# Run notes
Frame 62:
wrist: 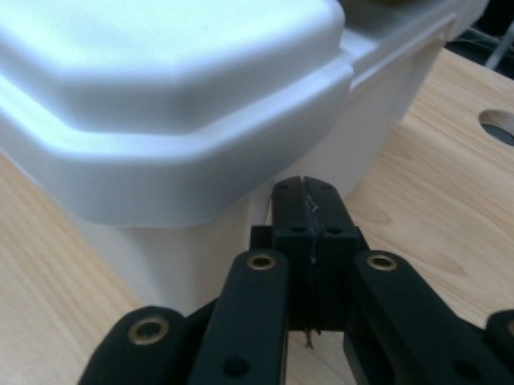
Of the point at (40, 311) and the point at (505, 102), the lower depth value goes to the point at (40, 311).
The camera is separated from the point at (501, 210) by 0.23 metres.
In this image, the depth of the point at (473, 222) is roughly 0.22 metres.
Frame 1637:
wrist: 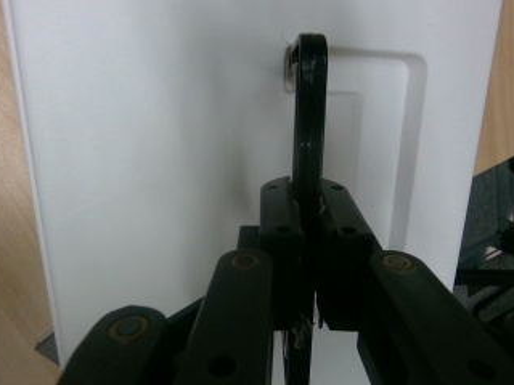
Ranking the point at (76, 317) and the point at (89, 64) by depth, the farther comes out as the point at (76, 317).
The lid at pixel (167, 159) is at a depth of 0.19 metres.
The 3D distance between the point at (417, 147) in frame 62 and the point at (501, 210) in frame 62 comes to 0.07 metres.
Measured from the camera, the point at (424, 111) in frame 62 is 0.29 metres away.
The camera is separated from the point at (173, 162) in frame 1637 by 0.19 metres.
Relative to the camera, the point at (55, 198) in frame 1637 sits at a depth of 0.18 metres.
